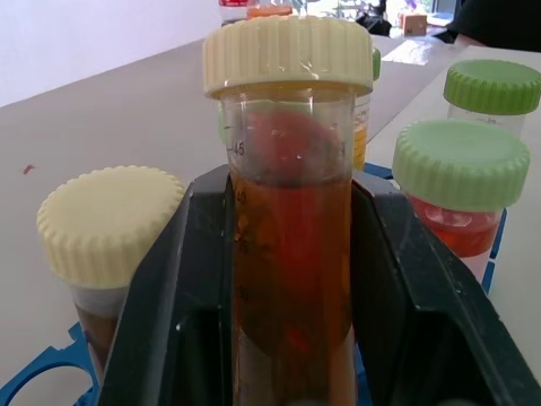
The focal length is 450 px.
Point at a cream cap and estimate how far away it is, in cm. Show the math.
Position in the image: (104, 218)
Endpoints: (63, 278), (134, 166)
Size in pixels = √((134 - 63)² + (278 - 166)²) = 133 px
Actual size ≈ 3.2 cm
Distance from the camera = focal length × actual size / size in pixels = 450 × 3.2 / 133 = 10.8 cm
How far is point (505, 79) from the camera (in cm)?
18.5
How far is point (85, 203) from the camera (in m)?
0.110
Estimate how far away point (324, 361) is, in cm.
8.2
